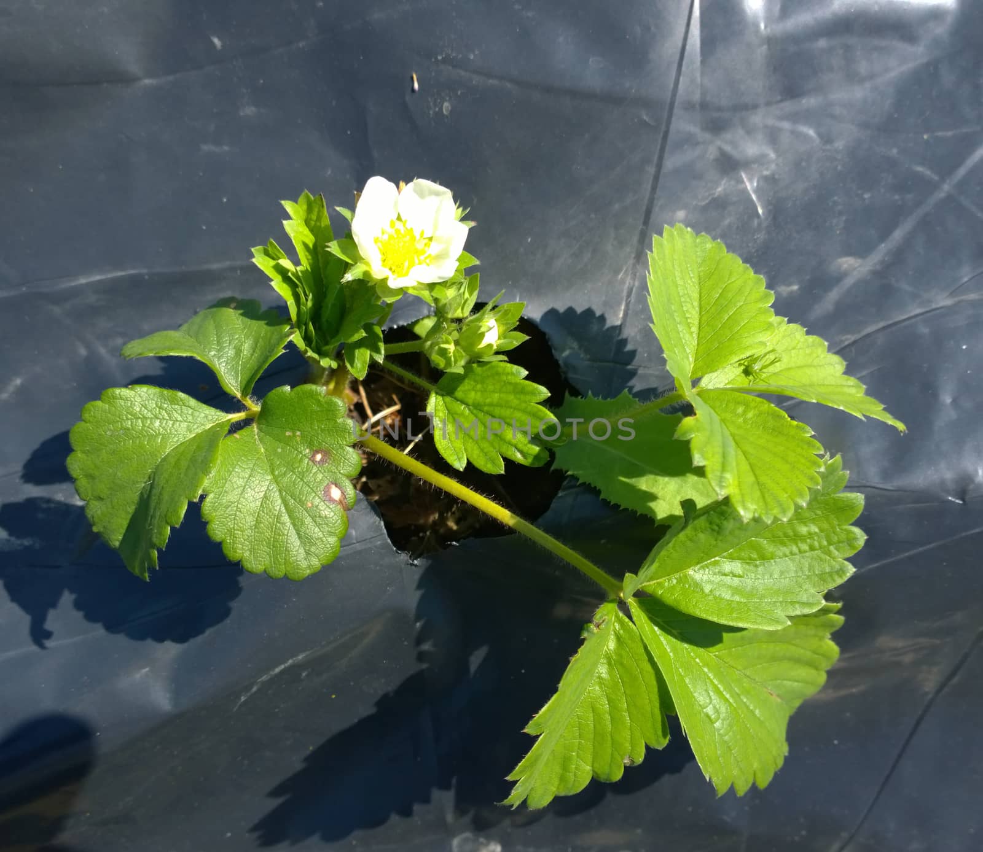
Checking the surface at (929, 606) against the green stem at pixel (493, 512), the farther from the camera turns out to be the surface at (929, 606).
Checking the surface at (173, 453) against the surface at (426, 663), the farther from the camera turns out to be the surface at (426, 663).
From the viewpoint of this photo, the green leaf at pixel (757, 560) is nine inches away.
